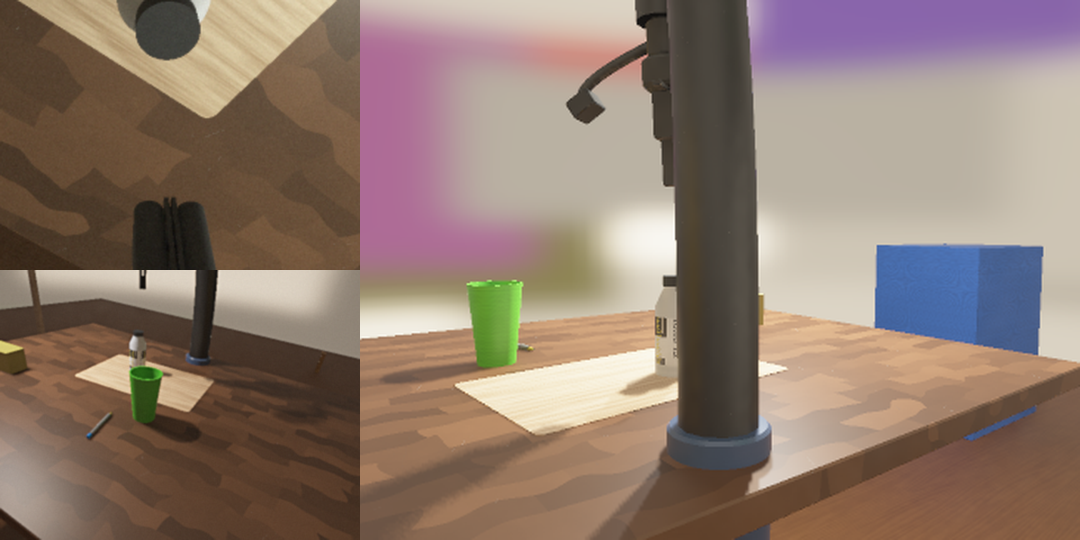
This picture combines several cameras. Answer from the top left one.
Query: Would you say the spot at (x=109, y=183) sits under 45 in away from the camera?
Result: Yes
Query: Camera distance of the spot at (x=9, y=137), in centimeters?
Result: 41.3 cm
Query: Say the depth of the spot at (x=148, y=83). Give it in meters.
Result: 0.389 m
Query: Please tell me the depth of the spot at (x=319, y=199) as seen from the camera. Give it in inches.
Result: 19.2 in
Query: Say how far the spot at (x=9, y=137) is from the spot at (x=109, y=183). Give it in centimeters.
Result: 10.3 cm
